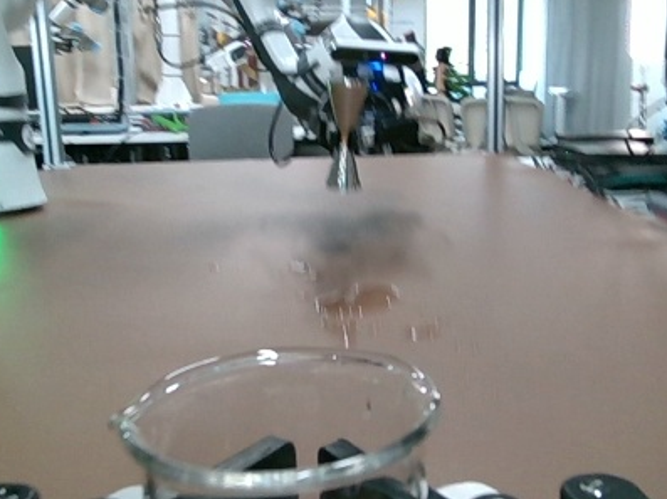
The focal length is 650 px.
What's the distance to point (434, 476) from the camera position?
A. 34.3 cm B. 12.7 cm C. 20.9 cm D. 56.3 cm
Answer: A
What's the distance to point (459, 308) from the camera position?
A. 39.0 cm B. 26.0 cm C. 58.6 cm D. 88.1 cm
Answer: C
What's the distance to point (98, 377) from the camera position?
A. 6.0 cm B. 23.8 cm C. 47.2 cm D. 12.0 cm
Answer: C
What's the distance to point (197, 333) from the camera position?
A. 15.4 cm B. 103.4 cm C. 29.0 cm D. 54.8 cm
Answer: D
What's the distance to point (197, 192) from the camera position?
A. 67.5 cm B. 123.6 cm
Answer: B
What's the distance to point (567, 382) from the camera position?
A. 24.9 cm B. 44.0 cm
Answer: B
